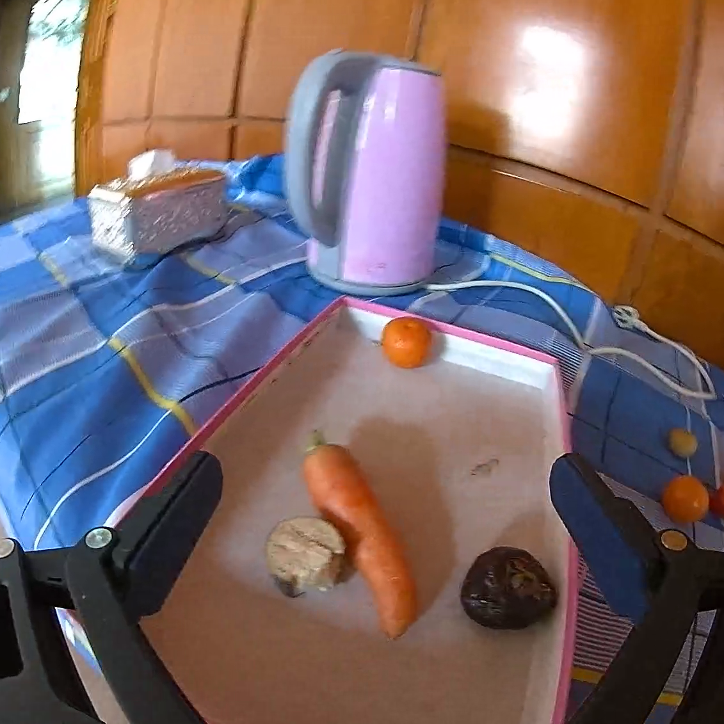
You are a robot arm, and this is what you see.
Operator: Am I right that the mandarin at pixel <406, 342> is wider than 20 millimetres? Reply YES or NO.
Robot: YES
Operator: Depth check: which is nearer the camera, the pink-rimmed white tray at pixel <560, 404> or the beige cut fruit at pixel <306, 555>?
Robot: Should be the beige cut fruit.
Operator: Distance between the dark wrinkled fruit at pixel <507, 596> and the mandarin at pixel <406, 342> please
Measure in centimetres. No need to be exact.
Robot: Straight line: 20 centimetres.
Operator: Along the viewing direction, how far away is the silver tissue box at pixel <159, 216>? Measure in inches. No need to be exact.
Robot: It's about 16 inches away.
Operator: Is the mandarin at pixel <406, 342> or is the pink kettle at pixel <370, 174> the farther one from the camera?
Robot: It's the pink kettle.
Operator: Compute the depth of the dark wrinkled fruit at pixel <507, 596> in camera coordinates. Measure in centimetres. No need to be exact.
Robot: It's roughly 13 centimetres from the lens.
